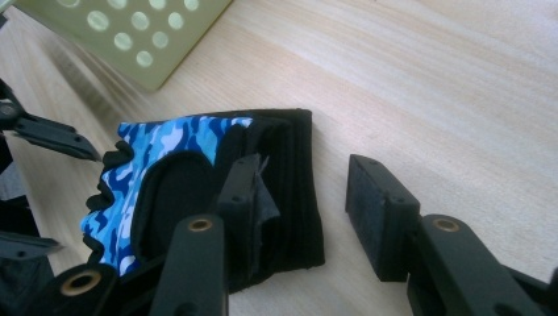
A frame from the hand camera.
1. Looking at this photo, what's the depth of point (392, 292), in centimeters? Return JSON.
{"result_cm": 10.3}
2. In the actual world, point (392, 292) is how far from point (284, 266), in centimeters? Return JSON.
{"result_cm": 4.0}
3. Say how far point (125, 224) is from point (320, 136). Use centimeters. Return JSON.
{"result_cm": 10.1}
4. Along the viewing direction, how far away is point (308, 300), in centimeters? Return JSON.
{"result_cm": 11.3}
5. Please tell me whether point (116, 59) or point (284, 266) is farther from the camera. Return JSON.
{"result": "point (116, 59)"}
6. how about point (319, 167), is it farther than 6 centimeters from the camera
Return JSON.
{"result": true}
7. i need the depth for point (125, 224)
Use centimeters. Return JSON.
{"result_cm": 13.4}
